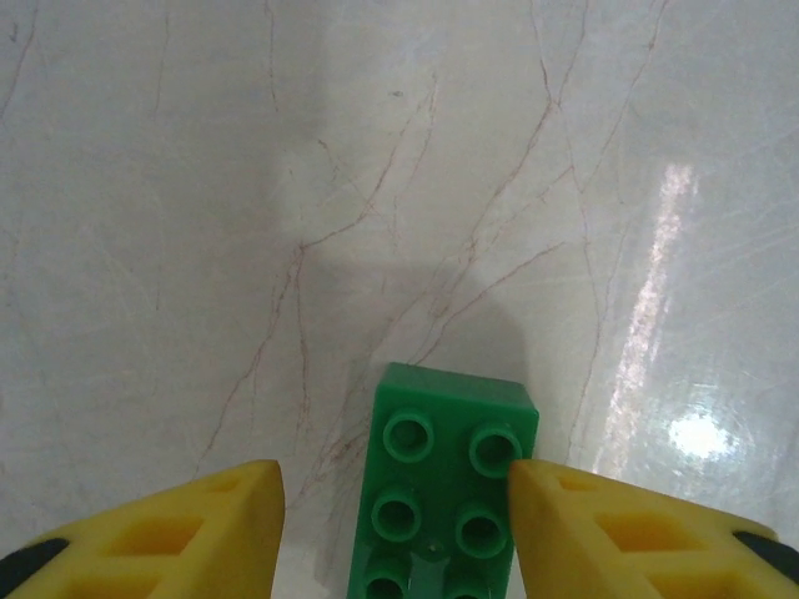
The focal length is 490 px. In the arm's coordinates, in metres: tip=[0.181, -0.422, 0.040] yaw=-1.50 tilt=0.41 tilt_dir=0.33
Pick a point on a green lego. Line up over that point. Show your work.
Green lego: pixel (443, 493)
Where the gripper would land: (397, 483)
Gap right in the picture ≈ 0.009 m
Gap up in the picture ≈ -0.003 m
Picture right, in the arm's axes = (cos(yaw), sin(yaw)) = (cos(-1.50), sin(-1.50)) = (0.071, -0.997)
Picture up, in the arm's axes = (-sin(yaw), cos(yaw)) = (0.997, 0.071)
Move = gap right × picture right + gap up × picture up = 0.009 × (0.071, -0.997) + (-0.003) × (0.997, 0.071) = (-0.002, -0.009) m
Target = tip + move = (0.181, -0.422) + (-0.002, -0.009) = (0.179, -0.431) m
Length of the move = √((-0.002)² + (-0.009)²) = 0.009 m
Already lined up (within 0.02 m)? 0.009 < 0.02, so yes
